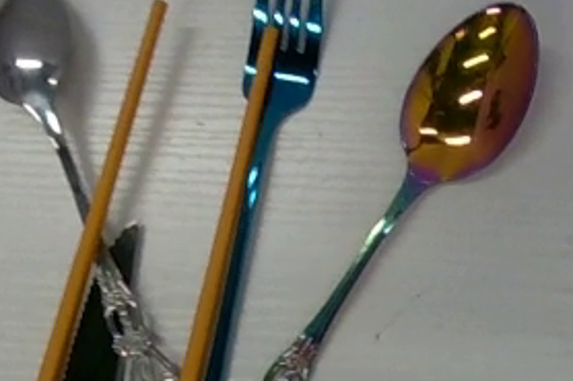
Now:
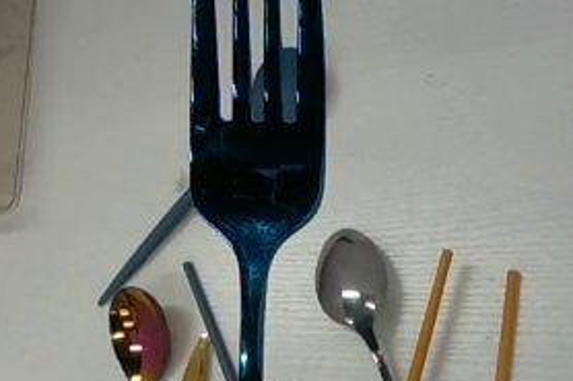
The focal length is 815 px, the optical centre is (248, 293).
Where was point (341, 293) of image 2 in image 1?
[15, 63]
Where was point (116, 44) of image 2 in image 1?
out of view
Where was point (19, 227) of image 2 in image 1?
out of view
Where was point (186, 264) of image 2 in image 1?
out of view
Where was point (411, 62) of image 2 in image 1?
out of view
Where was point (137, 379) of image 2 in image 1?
out of view
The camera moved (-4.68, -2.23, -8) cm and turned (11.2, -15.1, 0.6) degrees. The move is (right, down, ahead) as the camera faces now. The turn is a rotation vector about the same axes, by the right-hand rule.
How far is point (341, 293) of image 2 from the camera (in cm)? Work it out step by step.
In image 1: (15, 63)
Lens distortion: small
Without the rotation = (15, 63) rotated by (-11.2, 15.1, -0.6) degrees = (239, 235)
Shift in x = 239 − 341 = -102 px
Pixels from centre = 239 − 248 = -9 px
Depth = (focal length × move right − pixels from centre × move ahead) ÷ shift = (815 × (-4.68) − (-9) × (-8)) ÷ (-102) = (-3814.2 − 72) ÷ (-102) = -3886.2 ÷ (-102) = 38.1 cm
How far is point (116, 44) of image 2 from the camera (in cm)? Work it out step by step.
In image 1: out of view, so can't triangulate
Depth by eye ≈ 49.2 cm
